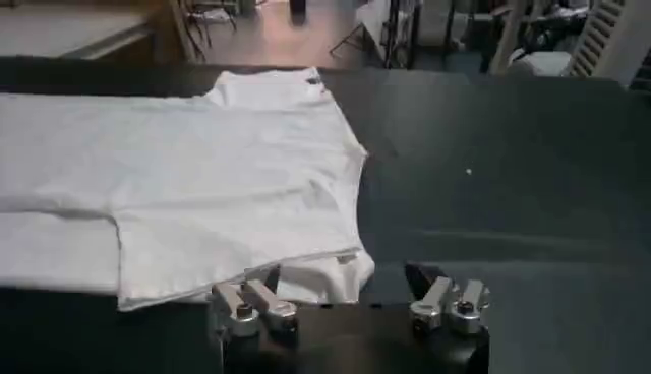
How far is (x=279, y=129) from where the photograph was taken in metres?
0.439

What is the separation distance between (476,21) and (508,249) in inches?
155.12

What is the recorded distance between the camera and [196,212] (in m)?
0.311

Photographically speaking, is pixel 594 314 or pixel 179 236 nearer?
pixel 594 314

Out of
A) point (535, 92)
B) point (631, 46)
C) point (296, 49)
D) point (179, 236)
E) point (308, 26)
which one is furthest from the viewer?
point (308, 26)

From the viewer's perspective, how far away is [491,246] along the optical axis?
28.8 centimetres

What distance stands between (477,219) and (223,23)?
16.052ft

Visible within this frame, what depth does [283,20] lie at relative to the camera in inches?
176.02

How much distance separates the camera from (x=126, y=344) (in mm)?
227

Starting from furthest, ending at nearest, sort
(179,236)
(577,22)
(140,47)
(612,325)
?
(577,22), (140,47), (179,236), (612,325)

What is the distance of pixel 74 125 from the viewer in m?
0.453

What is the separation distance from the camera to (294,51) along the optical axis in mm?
3427

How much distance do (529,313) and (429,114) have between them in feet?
1.041

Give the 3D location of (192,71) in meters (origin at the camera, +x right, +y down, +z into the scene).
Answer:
(-0.260, -0.229, 0.632)

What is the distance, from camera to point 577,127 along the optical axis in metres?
0.451

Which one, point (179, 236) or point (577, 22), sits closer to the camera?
point (179, 236)

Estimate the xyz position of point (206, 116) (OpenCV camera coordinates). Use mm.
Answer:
(-173, -107, 472)

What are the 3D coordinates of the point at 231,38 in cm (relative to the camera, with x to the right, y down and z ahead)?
(-113.5, -179.0, 386.1)

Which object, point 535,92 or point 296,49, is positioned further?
point 296,49

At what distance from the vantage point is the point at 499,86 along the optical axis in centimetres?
55.9

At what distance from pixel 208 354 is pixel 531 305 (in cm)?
23.4

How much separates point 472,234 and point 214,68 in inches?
22.18

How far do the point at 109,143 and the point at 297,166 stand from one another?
24.8 centimetres
